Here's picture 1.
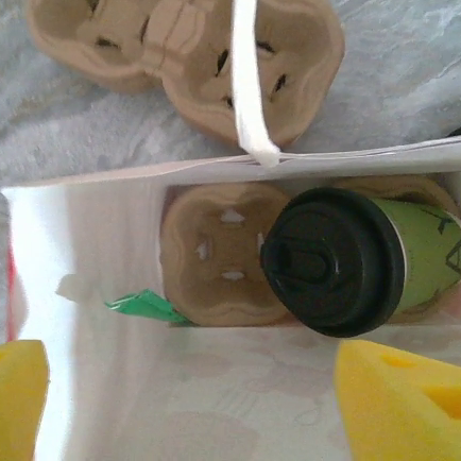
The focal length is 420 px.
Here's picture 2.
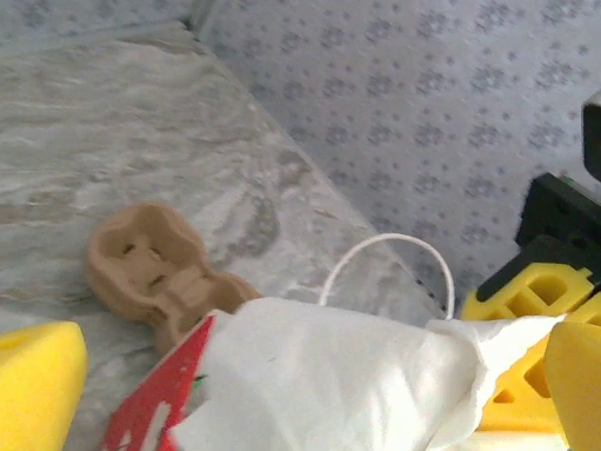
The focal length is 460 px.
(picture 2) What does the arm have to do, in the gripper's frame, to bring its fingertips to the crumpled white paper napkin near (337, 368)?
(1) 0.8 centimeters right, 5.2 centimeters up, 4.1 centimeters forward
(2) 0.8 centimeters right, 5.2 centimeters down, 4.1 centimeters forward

2

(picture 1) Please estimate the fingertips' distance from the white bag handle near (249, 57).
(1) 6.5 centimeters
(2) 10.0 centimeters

1

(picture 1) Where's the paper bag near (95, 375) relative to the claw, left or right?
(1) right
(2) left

2

